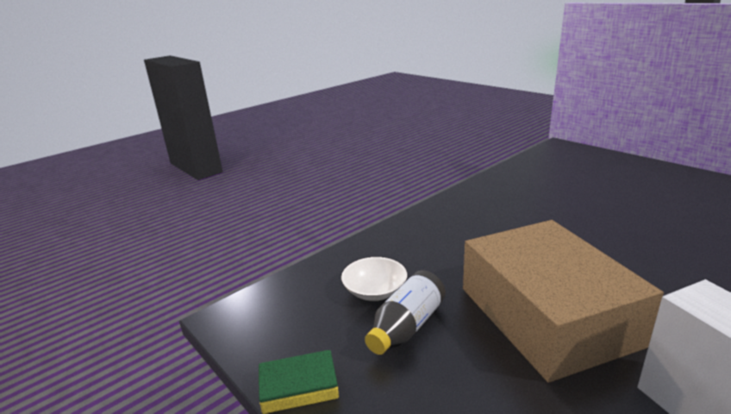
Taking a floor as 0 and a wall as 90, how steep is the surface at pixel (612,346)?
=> 90°
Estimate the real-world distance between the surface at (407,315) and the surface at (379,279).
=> 15 centimeters
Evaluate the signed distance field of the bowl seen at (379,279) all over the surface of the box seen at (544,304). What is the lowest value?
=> 8 centimeters
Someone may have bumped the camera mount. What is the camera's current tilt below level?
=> 27°
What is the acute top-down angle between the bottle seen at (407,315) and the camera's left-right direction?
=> 55°
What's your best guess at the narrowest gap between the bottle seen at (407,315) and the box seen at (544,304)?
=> 5 centimeters
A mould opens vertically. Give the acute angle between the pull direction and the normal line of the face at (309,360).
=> 0°
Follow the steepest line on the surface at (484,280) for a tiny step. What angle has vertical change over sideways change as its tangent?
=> 90°
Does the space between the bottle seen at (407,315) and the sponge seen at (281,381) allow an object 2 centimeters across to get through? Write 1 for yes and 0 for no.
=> 1
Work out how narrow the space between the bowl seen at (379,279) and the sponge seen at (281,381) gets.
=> 11 centimeters
